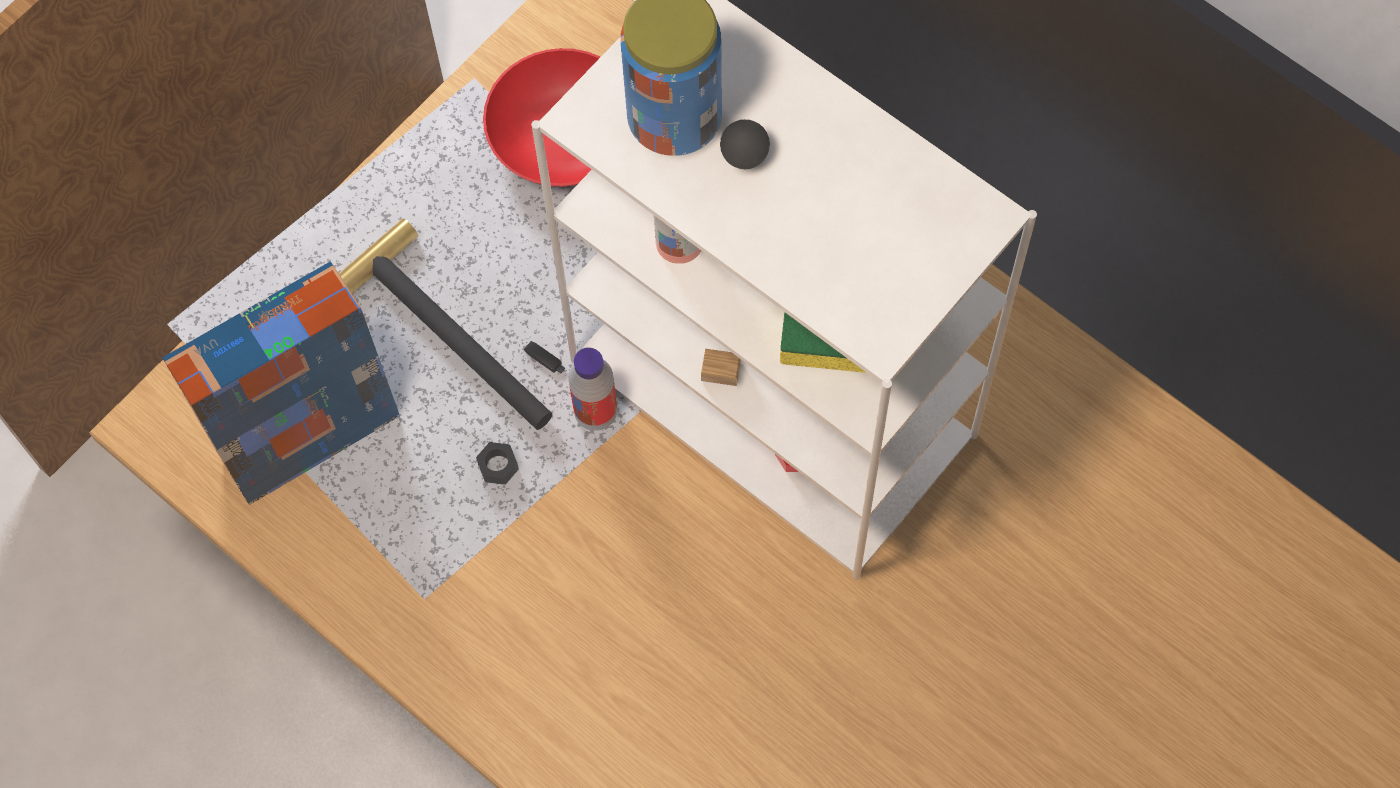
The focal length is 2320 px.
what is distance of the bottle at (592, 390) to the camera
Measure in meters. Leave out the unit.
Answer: 2.39
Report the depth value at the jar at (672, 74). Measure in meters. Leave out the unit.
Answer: 1.89
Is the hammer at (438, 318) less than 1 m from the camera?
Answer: No.
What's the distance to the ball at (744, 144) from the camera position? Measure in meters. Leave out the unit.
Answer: 1.97
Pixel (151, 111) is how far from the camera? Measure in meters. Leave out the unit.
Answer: 2.82
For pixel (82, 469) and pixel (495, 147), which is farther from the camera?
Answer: pixel (82, 469)
